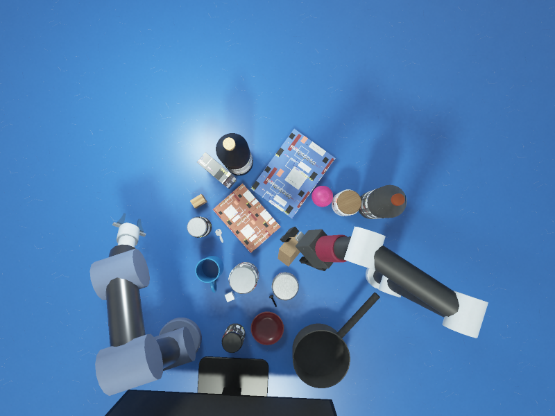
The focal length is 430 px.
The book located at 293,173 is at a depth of 136 cm.
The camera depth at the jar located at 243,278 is 123 cm.
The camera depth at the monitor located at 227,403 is 119 cm.
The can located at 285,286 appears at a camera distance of 132 cm.
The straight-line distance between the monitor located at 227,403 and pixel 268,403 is 12 cm.
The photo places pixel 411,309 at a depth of 136 cm.
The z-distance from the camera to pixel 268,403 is 121 cm.
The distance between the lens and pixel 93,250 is 136 cm.
